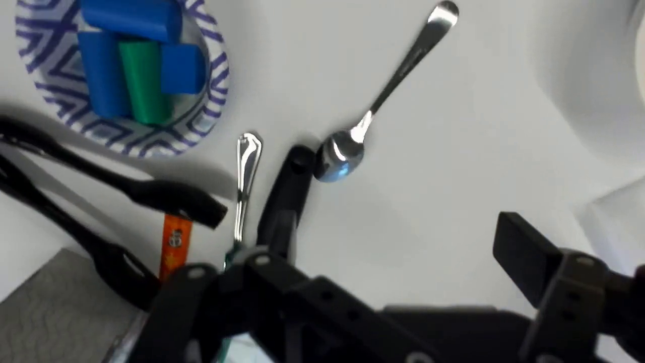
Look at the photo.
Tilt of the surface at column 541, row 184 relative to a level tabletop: 0 degrees
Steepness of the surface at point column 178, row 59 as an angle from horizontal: 15 degrees
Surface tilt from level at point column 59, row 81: 52 degrees
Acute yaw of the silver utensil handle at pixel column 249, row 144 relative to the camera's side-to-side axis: 77 degrees
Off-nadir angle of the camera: 28 degrees
